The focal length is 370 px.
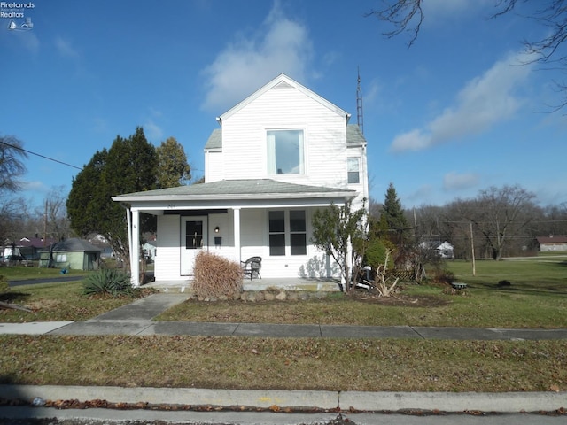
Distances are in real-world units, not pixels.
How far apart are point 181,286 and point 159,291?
69 centimetres

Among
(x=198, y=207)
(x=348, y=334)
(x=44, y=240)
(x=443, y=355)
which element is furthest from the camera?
(x=44, y=240)

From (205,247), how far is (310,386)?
9908mm

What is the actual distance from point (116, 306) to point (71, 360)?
13.8 ft

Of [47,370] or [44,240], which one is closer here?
[47,370]

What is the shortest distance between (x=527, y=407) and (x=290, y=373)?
2830 millimetres

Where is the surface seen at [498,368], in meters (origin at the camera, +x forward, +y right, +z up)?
(5.17, 2.99, -2.18)

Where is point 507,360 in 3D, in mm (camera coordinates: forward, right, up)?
(5508, 3318, -2201)

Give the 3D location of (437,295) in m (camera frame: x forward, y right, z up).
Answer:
(11.41, 4.72, -2.54)

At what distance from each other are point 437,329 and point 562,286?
11.3m

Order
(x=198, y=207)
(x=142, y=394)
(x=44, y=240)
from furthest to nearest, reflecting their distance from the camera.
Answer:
1. (x=44, y=240)
2. (x=198, y=207)
3. (x=142, y=394)

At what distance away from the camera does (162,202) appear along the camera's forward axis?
40.6ft

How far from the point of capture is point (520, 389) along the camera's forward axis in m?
4.55

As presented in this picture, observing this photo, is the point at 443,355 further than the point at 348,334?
No

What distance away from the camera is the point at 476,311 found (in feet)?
29.1

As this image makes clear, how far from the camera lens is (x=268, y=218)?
14023mm

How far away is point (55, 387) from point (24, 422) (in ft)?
1.86

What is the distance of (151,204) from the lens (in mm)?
12430

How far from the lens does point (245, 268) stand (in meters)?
13.6

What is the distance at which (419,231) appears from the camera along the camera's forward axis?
17250 mm

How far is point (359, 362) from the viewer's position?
17.7ft

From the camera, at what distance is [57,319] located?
8250 millimetres

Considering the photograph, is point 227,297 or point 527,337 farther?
point 227,297
